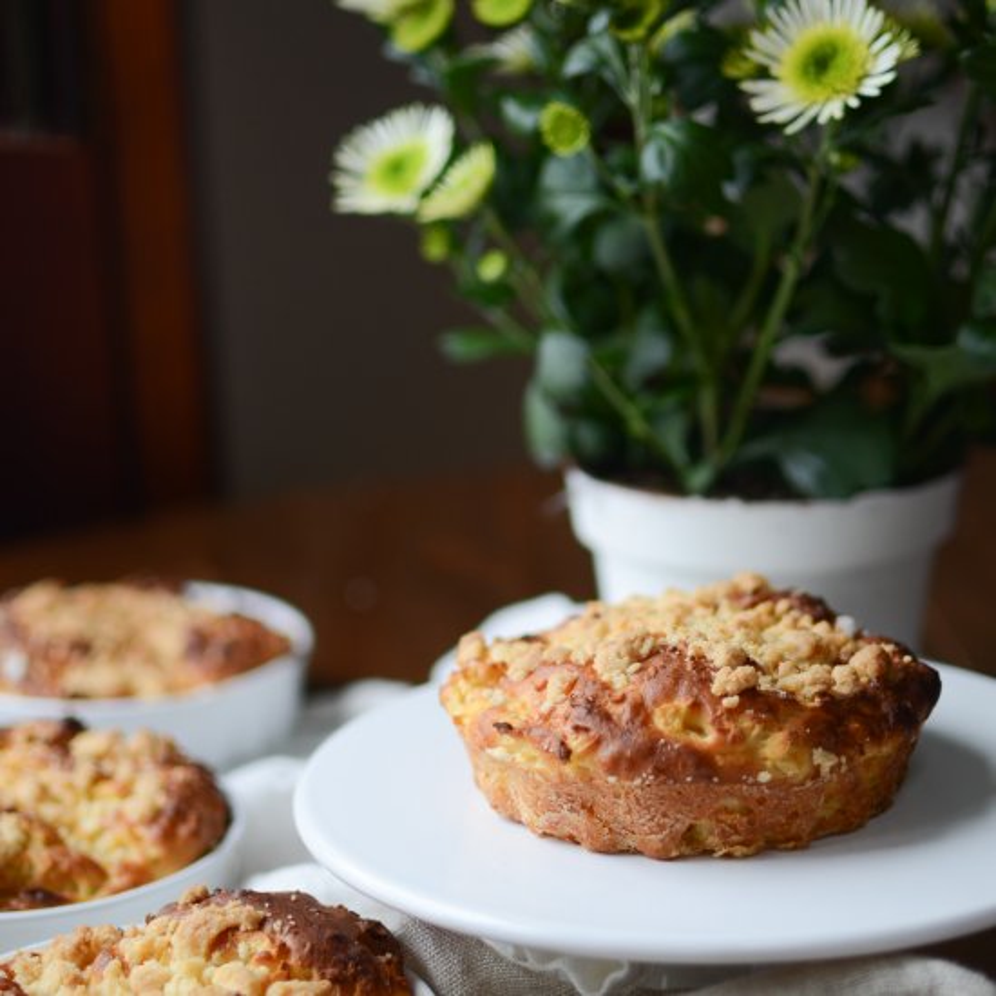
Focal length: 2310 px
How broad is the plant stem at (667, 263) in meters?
0.005 metres.
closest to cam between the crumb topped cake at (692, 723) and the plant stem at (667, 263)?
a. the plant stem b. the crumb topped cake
b.
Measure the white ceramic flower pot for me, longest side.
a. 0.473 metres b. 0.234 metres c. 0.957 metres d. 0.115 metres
d.
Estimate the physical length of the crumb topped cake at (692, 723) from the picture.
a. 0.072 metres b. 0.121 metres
b.
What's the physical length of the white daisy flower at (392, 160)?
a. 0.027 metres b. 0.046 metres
b.
